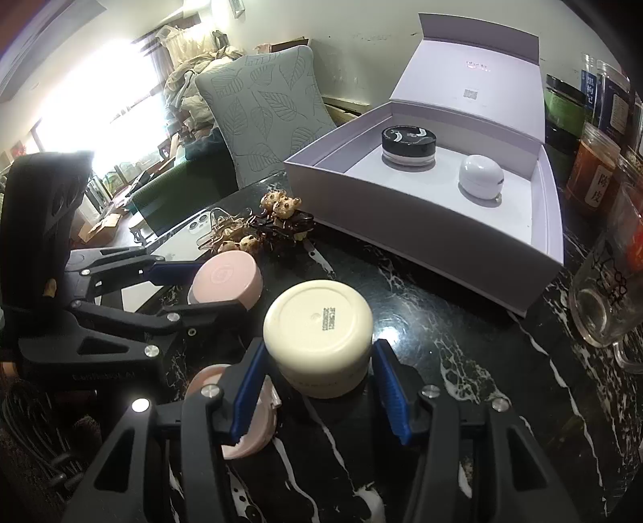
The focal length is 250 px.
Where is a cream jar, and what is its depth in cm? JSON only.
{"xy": [318, 342], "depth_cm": 10.4}
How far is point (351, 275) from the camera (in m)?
0.187
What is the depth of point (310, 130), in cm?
77.5
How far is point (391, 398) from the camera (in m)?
0.085
